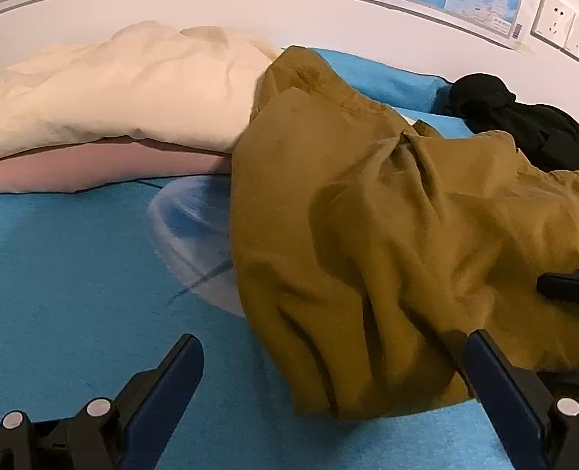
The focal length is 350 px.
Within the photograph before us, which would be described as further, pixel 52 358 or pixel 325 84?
pixel 325 84

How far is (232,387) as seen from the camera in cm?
14.2

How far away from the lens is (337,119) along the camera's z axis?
22.5 centimetres

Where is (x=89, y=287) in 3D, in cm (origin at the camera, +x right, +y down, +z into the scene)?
(-11.2, 2.8, 16.6)

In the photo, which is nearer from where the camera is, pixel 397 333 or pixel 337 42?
pixel 397 333

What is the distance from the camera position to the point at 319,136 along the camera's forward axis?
200mm

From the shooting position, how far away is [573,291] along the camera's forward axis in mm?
136

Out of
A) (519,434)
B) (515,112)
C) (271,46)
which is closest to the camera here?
(519,434)

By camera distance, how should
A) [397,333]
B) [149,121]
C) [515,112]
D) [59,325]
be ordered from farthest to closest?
[515,112], [149,121], [59,325], [397,333]

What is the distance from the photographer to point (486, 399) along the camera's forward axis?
7.7 cm

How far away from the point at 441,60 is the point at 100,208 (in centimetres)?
48.9

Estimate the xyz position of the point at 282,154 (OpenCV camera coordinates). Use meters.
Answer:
(-0.004, -0.044, 0.184)

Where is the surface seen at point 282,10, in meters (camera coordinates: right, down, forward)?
(-0.018, -0.292, 0.382)

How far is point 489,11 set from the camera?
37.5 centimetres

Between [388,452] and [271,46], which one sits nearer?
[388,452]

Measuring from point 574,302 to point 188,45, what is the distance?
33.3 cm

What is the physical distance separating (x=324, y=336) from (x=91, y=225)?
0.548 ft

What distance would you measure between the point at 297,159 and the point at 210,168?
87 millimetres

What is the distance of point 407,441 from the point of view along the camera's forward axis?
128 millimetres

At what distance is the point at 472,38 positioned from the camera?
0.41m

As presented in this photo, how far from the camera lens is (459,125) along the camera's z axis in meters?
0.40

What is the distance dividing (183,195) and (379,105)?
0.17 m

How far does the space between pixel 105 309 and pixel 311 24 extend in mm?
416
